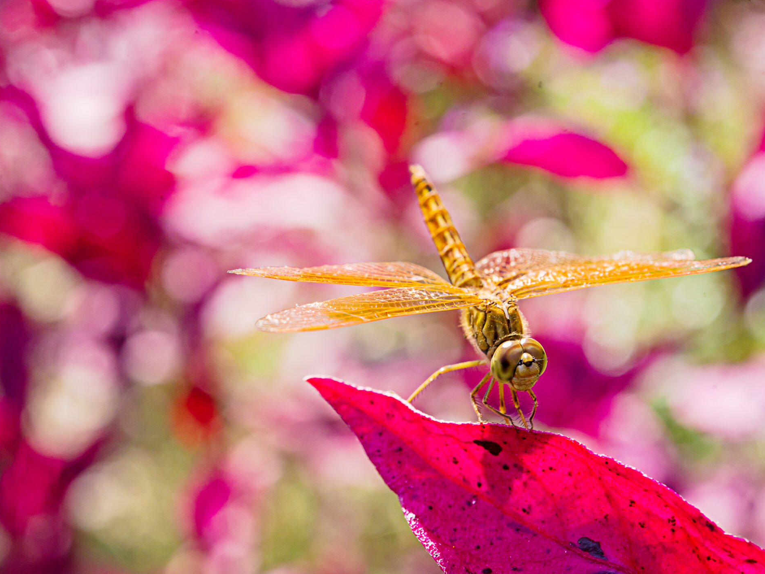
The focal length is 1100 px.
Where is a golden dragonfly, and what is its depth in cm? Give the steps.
Location: (475, 294)
Edges: (242, 273), (749, 261)
Span in the image = √((749 - 242)² + (273 - 261)²) = 507 px
True span ≈ 6.8 cm
Depth = focal length × true span / span in the image = 1100 × 6.8 / 507 = 14.8 cm
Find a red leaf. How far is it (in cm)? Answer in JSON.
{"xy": [529, 498], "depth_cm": 11.1}
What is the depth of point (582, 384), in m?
0.217
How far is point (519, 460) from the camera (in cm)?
11.0
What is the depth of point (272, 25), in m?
0.221
